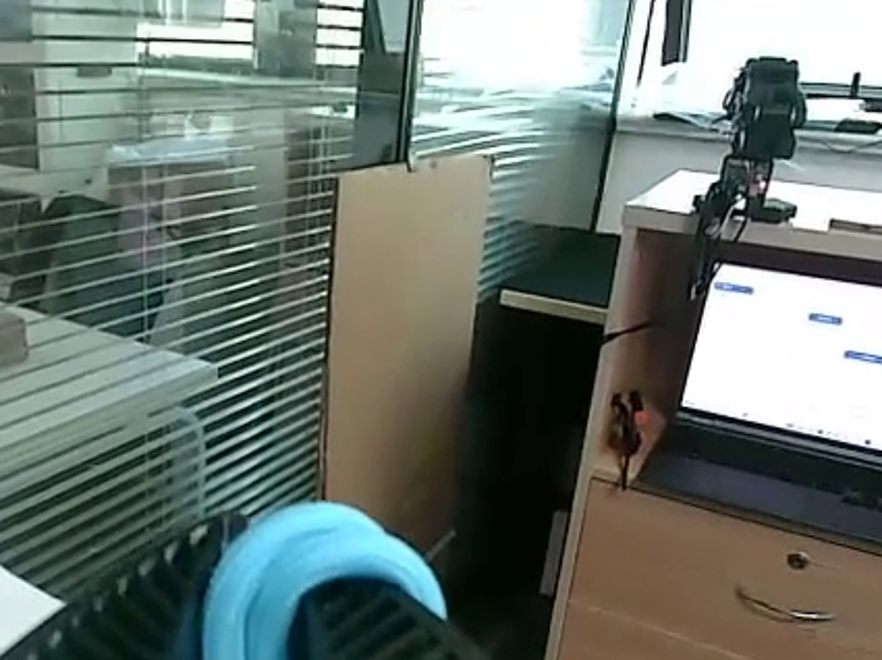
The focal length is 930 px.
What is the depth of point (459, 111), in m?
1.459
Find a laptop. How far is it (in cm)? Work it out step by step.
Position in the image: (812, 420)
Opposite edges: (793, 522), (844, 278)
Apparent size = √((844 − 793)² + (522 − 278)²) = 249 px
Physical size ≈ 33.6 cm
Distance = focal length × physical size ÷ apparent size = 930 × 33.6 ÷ 249 = 125.5 cm
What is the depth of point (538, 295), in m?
1.694
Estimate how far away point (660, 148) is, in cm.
208.6
